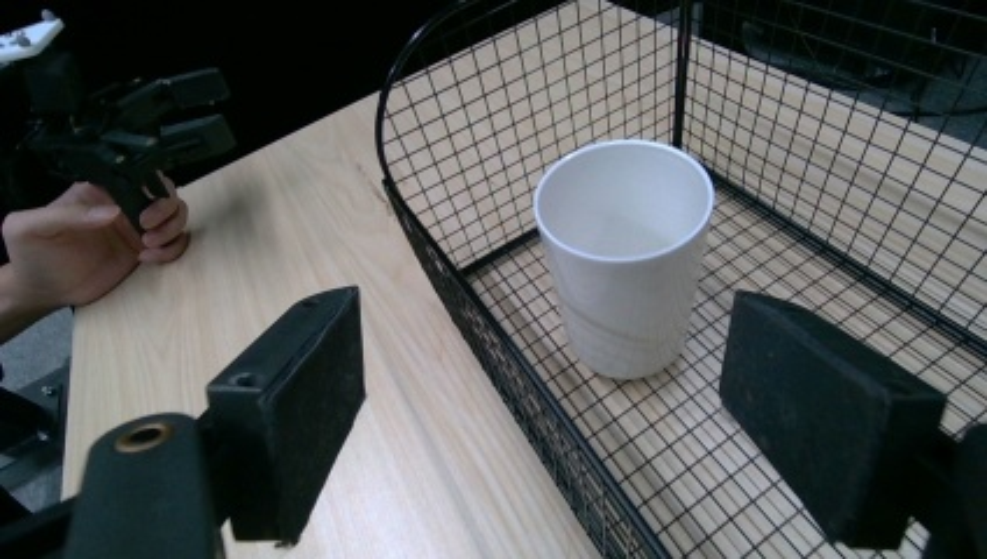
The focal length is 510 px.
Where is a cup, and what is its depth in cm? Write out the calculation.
Location: (625, 199)
Opposite edges: (590, 368), (636, 140)
Size in the image = √((636 − 590)² + (368 − 140)²) = 233 px
Physical size ≈ 11.4 cm
Distance = focal length × physical size / size in the image = 510 × 11.4 / 233 = 25.0 cm
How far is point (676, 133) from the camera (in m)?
0.359
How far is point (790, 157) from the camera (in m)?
0.353
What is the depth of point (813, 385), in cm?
7.0
